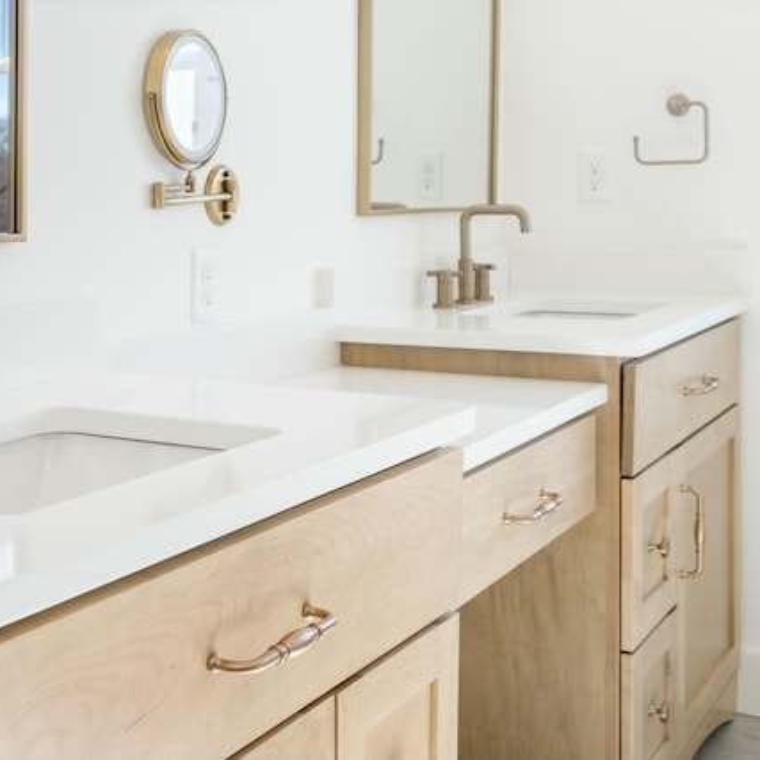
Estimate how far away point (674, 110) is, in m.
2.785
